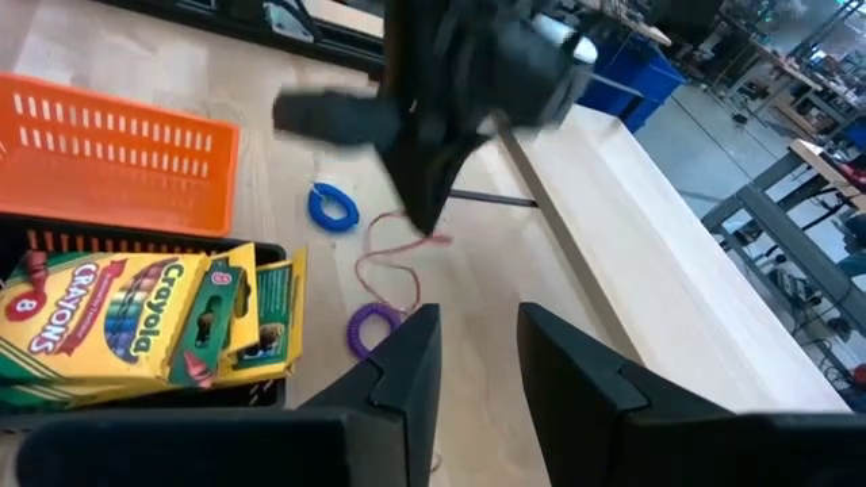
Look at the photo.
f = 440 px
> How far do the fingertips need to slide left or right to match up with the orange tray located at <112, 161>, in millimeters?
255 mm to the left
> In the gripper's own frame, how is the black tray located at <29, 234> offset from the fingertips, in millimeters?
232 mm to the left, 22 mm down, 126 mm forward
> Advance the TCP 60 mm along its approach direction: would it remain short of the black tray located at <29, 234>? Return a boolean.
true
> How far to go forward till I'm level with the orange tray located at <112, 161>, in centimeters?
23.2 cm
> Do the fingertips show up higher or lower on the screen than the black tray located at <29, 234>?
lower
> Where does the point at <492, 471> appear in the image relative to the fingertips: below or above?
below
